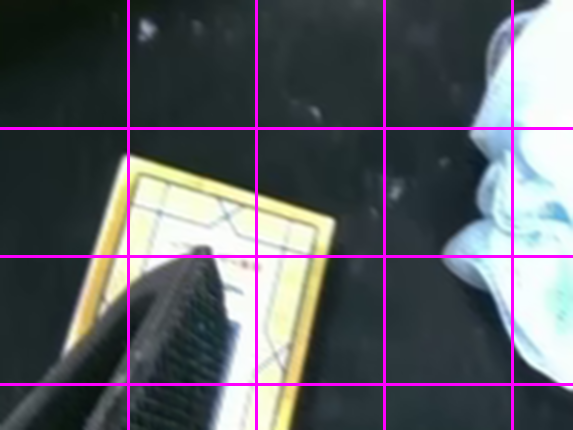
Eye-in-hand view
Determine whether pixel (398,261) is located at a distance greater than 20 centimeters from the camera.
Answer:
yes
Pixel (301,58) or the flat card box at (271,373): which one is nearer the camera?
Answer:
the flat card box at (271,373)
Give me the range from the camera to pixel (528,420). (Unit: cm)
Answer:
29.6 centimeters
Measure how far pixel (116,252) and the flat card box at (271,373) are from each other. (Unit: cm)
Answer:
5.3 centimeters
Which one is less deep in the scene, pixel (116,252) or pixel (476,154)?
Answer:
pixel (116,252)
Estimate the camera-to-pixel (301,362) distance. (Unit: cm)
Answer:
27.1 centimeters
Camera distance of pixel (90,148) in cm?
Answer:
29.4 centimeters
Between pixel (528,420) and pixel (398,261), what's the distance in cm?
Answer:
6.8 centimeters
